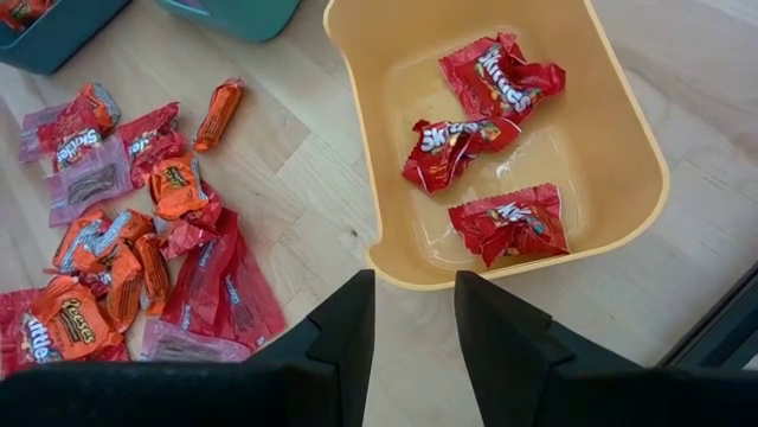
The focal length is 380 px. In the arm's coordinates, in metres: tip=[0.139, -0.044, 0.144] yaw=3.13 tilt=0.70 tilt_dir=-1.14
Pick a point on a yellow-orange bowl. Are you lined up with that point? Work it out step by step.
Yellow-orange bowl: at (627, 141)
Where the gripper would land if it went straight down: (477, 301)
Offset right in the image ≈ 0.083 m
Offset up in the image ≈ 0.073 m
Image right, in the arm's axes = (cos(yaw), sin(yaw)) = (cos(3.13), sin(3.13)) = (-1.000, 0.012)
Image up, in the arm's axes = (-sin(yaw), cos(yaw)) = (-0.012, -1.000)
Move = offset right · image right + offset up · image up = 0.083 · (-1.000, 0.012) + 0.073 · (-0.012, -1.000) = (-0.084, -0.072) m
New position = tip + move = (0.139, -0.044) + (-0.084, -0.072) = (0.055, -0.116) m
Length of the move = √((-0.084)² + (-0.072)²) = 0.111 m
Lined up (within 0.02 m)? 0.111 ≥ 0.02, so no
